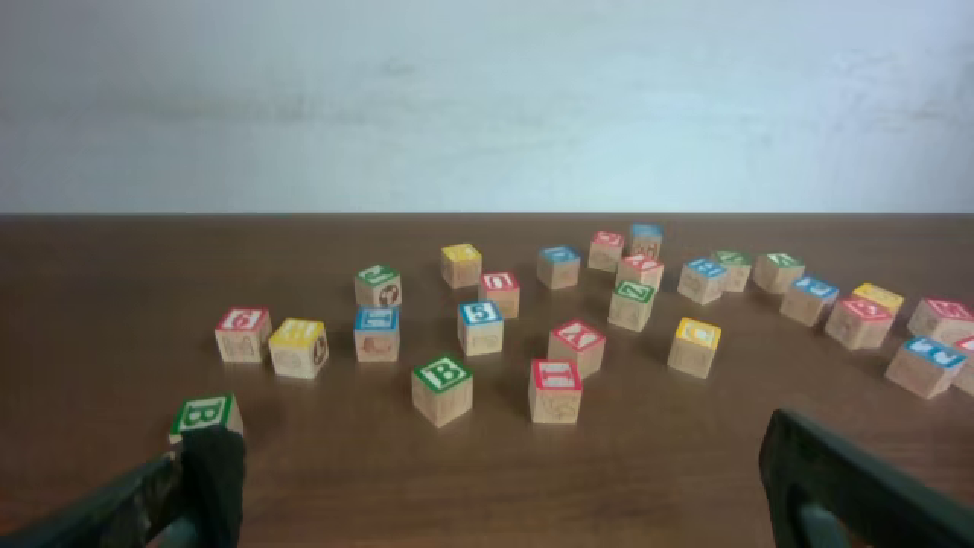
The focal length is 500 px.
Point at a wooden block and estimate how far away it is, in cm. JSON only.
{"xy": [442, 379], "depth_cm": 31.9}
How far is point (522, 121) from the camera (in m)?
0.577
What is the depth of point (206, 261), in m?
0.504
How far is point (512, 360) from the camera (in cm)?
38.6
